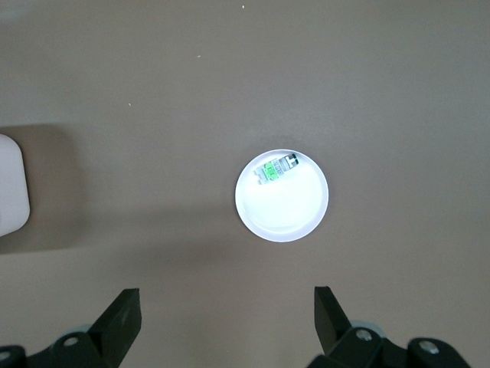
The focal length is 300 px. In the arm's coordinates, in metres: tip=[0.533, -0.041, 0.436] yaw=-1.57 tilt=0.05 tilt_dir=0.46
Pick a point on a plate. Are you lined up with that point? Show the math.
Plate: at (281, 210)
Where the gripper would land: (244, 200)
Offset right in the image ≈ 0.074 m
Offset up in the image ≈ -0.022 m
Image right, in the arm's axes = (cos(yaw), sin(yaw)) = (cos(-1.57), sin(-1.57)) = (0.001, -1.000)
Image up, in the arm's axes = (-sin(yaw), cos(yaw)) = (1.000, 0.001)
Move = offset right × image right + offset up × image up = 0.074 × (0.001, -1.000) + (-0.022) × (1.000, 0.001) = (-0.022, -0.074) m
Target = tip + move = (0.533, -0.041) + (-0.022, -0.074) = (0.511, -0.115) m
Distance to move = √((-0.022)² + (-0.074)²) = 0.077 m
Lined up (within 0.02 m)? 0.077 ≥ 0.02, so no
